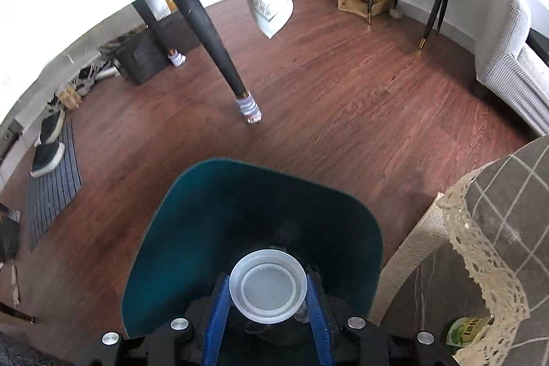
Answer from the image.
Between the bin near (x=198, y=203) and the translucent white plastic cup near (x=268, y=286), the one lying at greater depth is the bin.
The estimated width of the translucent white plastic cup near (x=268, y=286) is 0.043 metres.
The vector from the translucent white plastic cup near (x=268, y=286) to the bin near (x=198, y=203) has a length of 0.190 metres.
